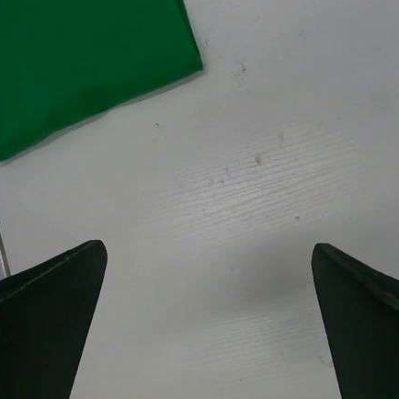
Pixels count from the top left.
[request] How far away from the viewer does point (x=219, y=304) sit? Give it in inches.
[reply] 13
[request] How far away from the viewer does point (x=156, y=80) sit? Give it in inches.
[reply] 13
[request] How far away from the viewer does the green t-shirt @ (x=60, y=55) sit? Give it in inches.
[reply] 14
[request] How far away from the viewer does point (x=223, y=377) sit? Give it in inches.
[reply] 13
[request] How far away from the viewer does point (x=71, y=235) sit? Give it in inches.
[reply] 14
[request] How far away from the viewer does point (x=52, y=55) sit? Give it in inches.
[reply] 14
